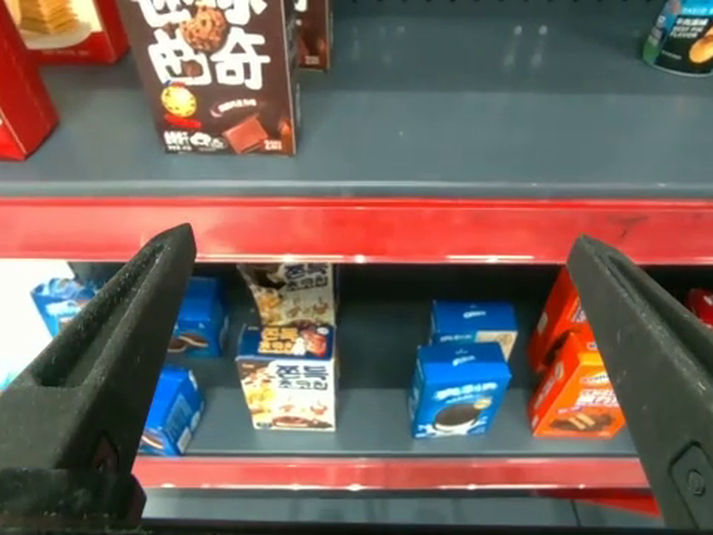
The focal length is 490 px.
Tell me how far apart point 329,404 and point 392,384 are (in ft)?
0.382

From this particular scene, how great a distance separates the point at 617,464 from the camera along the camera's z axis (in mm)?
564

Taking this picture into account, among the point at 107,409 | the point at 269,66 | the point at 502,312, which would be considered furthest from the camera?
the point at 502,312

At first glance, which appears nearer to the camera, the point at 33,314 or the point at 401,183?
the point at 401,183

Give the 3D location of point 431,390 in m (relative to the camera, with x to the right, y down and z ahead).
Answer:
(0.075, 0.124, 0.493)

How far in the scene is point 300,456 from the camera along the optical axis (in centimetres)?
54.7

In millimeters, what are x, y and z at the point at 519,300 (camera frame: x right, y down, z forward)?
(231, 48, 700)

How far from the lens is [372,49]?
0.433 m

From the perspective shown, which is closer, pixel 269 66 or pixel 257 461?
pixel 269 66

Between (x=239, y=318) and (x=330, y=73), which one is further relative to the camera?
(x=239, y=318)

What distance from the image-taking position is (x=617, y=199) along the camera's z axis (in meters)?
0.299

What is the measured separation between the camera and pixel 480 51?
437 millimetres

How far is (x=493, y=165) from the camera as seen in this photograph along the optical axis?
0.321 metres

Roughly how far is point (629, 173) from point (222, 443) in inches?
19.01

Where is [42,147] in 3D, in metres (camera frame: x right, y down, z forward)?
(-0.198, -0.075, 0.297)

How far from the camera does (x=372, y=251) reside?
0.302m

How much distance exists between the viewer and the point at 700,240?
0.307 metres

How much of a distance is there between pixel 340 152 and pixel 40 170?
18.2 centimetres

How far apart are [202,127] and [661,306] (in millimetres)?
259

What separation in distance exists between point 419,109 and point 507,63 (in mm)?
112

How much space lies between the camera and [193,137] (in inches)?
11.45

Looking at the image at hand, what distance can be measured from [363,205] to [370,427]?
0.362 meters

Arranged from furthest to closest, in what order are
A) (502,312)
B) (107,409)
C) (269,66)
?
(502,312), (269,66), (107,409)
